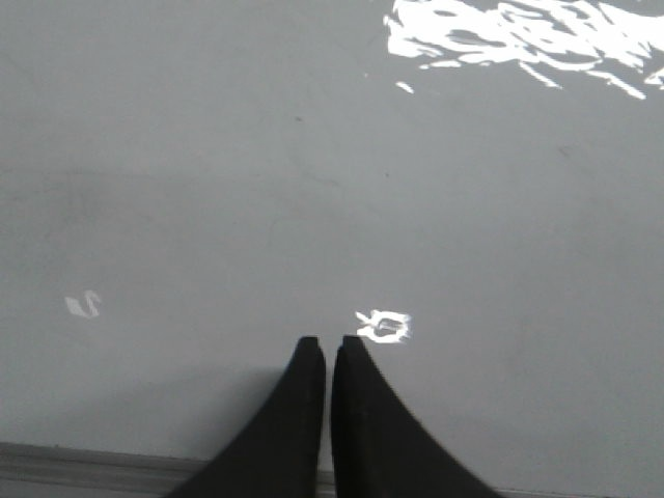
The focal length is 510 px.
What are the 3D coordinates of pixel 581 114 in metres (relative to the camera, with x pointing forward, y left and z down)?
(0.146, -0.071, -0.032)

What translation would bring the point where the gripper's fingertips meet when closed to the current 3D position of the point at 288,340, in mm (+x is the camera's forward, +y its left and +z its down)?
(17, 11, -4)

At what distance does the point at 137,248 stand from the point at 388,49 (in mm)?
87

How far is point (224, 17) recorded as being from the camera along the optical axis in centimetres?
14.2

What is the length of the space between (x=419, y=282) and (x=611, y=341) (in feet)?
0.18

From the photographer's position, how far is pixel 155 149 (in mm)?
137

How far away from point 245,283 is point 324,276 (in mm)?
21

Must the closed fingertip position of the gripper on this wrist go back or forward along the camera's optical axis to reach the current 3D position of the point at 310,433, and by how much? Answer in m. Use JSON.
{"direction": "back", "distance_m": 0.038}

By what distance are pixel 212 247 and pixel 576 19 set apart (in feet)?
0.40

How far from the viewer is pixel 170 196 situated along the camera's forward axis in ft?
0.45

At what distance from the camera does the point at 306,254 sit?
136 mm

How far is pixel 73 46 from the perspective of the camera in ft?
0.46

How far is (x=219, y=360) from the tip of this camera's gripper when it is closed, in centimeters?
3.3

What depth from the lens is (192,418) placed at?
130 mm

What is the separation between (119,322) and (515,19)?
13.7 cm

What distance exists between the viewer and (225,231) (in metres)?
0.14

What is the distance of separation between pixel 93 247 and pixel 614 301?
0.458 feet

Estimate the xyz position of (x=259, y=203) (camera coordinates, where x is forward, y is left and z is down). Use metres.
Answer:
(0.137, 0.020, -0.007)

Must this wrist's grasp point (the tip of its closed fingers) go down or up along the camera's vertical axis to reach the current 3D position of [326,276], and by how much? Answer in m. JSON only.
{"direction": "up", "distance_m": 0.020}

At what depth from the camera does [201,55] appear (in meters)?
0.14

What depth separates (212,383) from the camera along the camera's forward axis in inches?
5.17

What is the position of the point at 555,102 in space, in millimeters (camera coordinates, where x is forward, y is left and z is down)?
(146, -63, -36)
